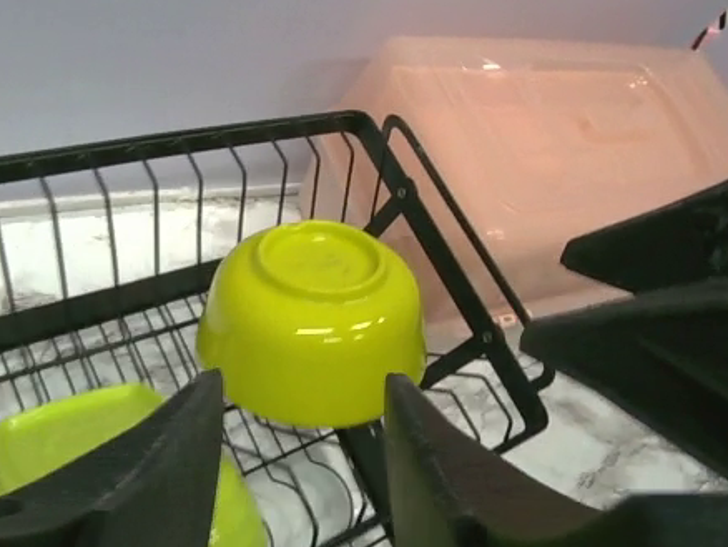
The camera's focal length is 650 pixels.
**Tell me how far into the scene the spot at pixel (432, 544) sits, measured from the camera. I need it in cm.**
7.9 centimeters

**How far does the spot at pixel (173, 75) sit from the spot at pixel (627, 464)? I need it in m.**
0.567 meters

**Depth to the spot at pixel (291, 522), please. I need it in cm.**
49.1 centimeters

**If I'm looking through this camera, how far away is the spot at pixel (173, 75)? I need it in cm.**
48.8 centimeters

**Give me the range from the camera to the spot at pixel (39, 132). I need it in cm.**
48.2 centimeters

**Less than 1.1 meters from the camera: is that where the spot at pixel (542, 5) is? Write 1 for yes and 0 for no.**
1

